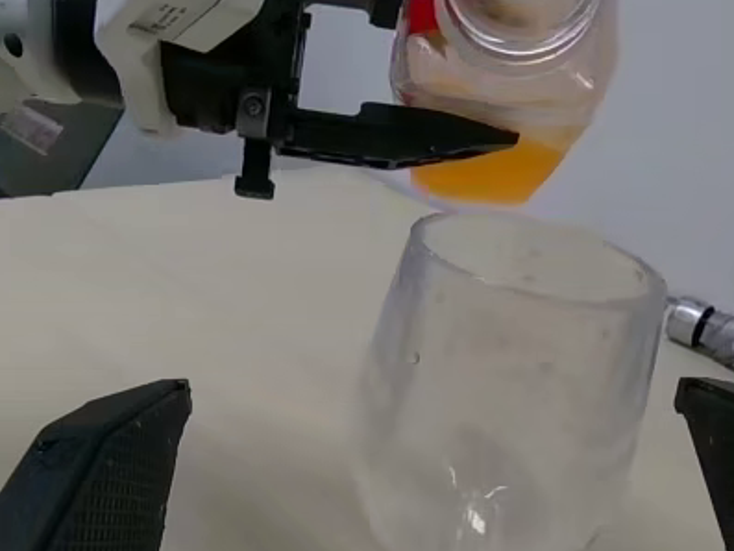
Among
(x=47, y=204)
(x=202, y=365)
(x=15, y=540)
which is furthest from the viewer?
(x=47, y=204)

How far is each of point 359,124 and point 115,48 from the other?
0.072m

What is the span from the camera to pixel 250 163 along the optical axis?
0.774ft

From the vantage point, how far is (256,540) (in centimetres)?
30.6

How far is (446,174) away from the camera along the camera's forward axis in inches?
9.77

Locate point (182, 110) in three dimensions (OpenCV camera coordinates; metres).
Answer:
(-0.057, -0.051, 0.229)

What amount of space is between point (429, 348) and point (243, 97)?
0.107 metres

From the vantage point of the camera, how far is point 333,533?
0.317 meters

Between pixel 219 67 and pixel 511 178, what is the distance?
0.100m

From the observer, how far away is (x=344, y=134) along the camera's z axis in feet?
0.744

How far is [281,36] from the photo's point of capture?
0.726 ft

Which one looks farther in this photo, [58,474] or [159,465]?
[159,465]

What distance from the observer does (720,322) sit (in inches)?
22.57

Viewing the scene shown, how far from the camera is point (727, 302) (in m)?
0.654

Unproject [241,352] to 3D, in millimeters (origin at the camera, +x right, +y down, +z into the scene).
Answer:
(-81, 50, 465)

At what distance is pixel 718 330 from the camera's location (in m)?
0.569

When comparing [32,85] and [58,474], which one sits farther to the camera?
[32,85]

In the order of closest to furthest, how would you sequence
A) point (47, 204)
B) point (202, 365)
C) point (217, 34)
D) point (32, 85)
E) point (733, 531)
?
point (733, 531) → point (217, 34) → point (32, 85) → point (202, 365) → point (47, 204)

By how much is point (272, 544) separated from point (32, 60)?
0.208m

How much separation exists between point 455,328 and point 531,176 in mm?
109

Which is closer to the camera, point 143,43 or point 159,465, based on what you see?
point 159,465

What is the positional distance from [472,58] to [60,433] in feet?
0.539

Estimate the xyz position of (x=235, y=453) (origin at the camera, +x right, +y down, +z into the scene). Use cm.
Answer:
(-6.6, 9.0, 36.1)
